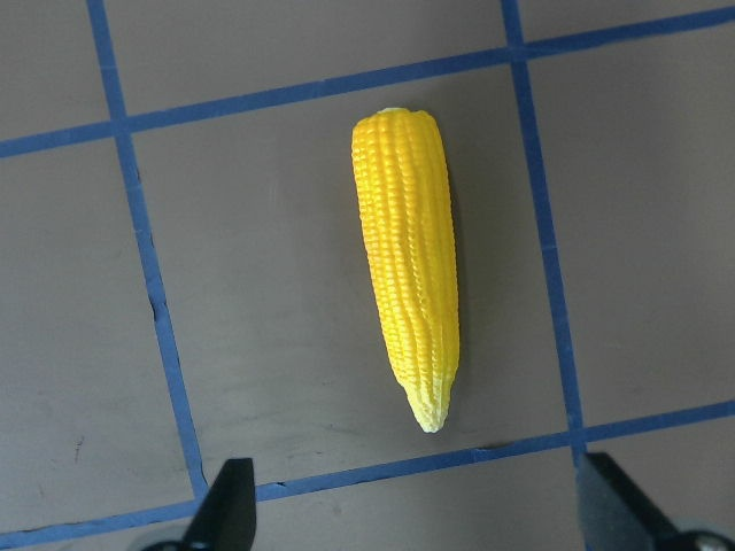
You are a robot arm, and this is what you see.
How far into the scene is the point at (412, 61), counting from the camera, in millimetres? 313 mm
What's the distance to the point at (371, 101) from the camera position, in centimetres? 31.6 cm
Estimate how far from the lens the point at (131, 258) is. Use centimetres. 32.3 cm
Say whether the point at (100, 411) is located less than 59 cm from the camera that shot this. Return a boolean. true
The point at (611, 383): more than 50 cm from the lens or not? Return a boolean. false
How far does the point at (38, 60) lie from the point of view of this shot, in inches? 12.3 in
